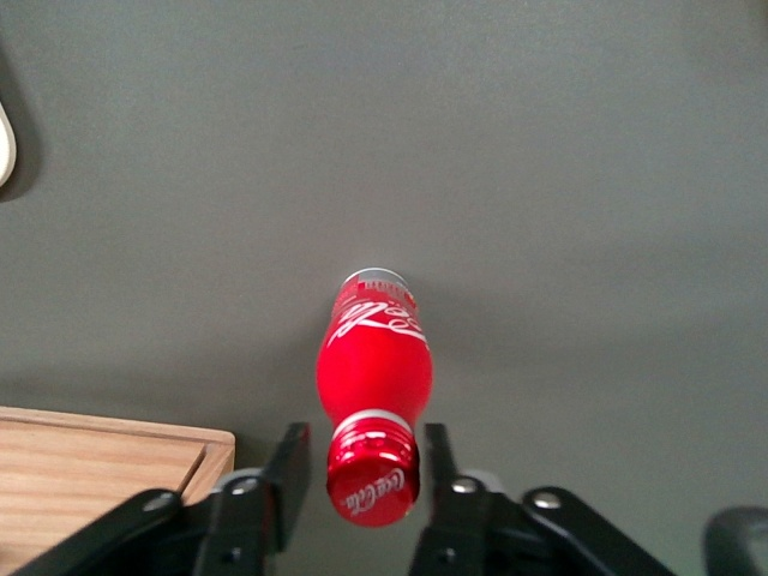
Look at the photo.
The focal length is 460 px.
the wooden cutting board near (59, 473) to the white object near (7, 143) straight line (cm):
19.0
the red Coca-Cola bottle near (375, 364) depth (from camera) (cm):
17.5
